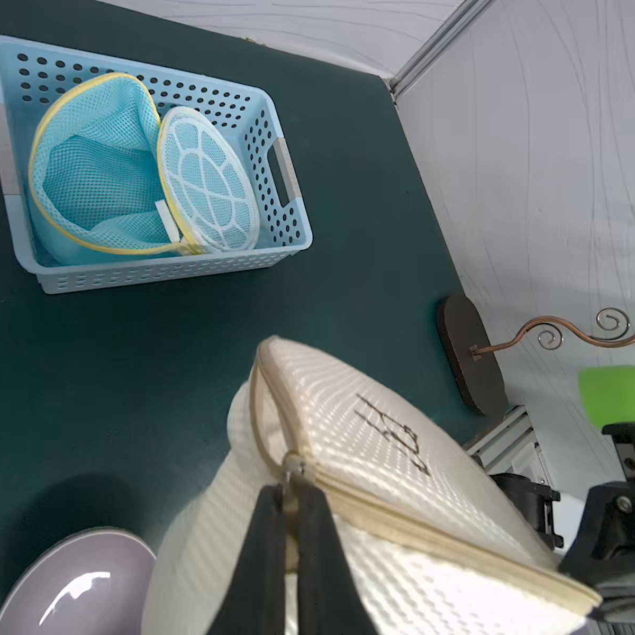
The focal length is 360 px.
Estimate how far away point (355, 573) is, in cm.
8.6
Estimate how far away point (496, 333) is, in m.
0.753
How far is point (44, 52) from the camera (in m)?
0.329
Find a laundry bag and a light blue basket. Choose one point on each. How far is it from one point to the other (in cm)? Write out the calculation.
Laundry bag: at (137, 186), depth ≈ 39.9 cm
Light blue basket: at (32, 71), depth ≈ 33.9 cm
Offset in the image plane ≈ 11.3 cm
Depth offset = 39.9 − 33.9 = 6.0 cm
Straight-line distance = √(offset in the image plane² + depth offset²) = √(11.3² + 6.0²) = 12.8 cm
